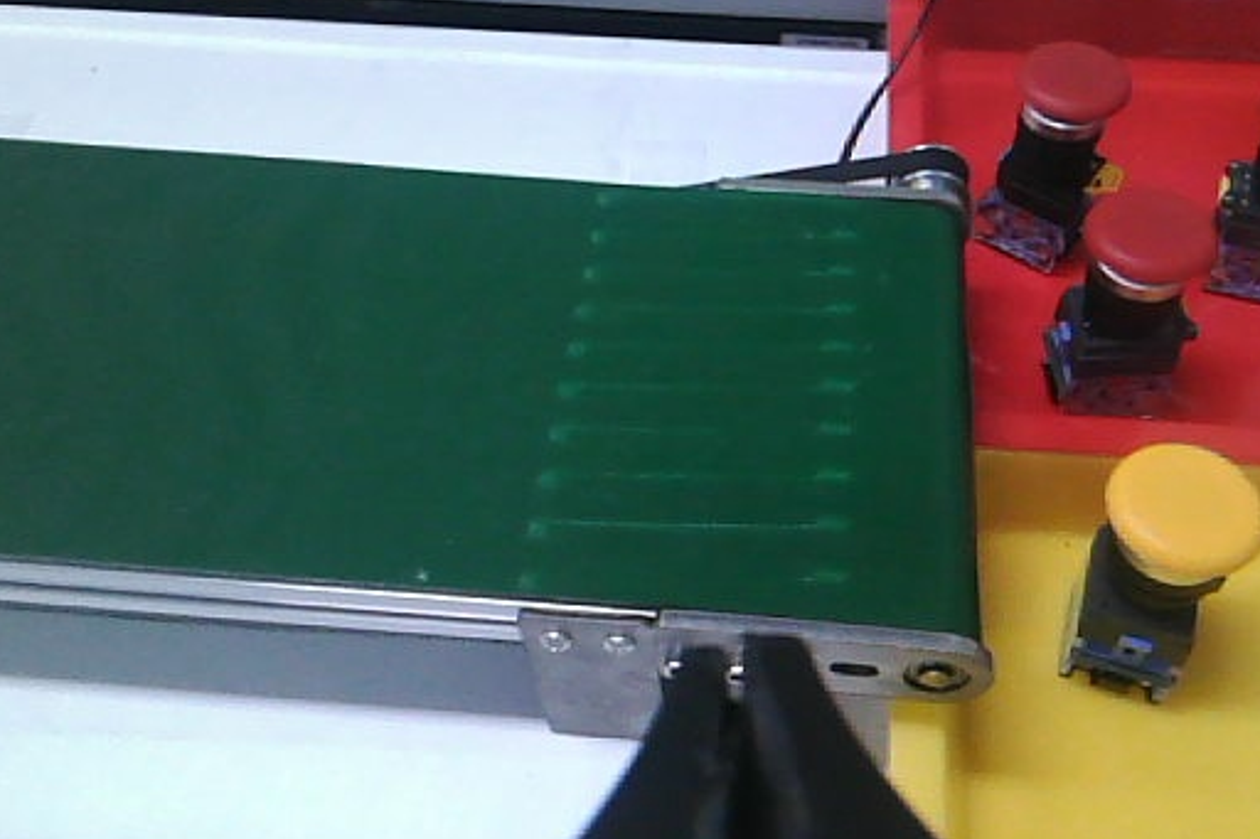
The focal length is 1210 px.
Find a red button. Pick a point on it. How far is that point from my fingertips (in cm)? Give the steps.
Where the fingertips would meet: at (761, 739), depth ≈ 11.7 cm
Red button: at (1074, 79), depth ≈ 40.2 cm
Ahead = object depth − fingertip depth = 40.2 − 11.7 = 28.5 cm
Right of the fingertips ≈ 11.1 cm
Down from the fingertips ≈ -14.0 cm
Distance = √(ahead² + right² + down²) = √(28.5² + 11.1² + (-14.0)²) = 33.6 cm
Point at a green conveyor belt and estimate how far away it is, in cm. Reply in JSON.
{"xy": [232, 362], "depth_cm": 33.7}
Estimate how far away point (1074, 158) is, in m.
0.416
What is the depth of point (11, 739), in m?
0.345
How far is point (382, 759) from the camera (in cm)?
34.2
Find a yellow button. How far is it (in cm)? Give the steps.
Position in the image: (1184, 510)
Edge pixels: (1153, 446), (1217, 574)
Size in pixels = √((1217 − 1153)² + (574 − 446)²) = 143 px
True size ≈ 3.6 cm
Distance from the camera = focal length × true size / size in pixels = 1210 × 3.6 / 143 = 30.5 cm
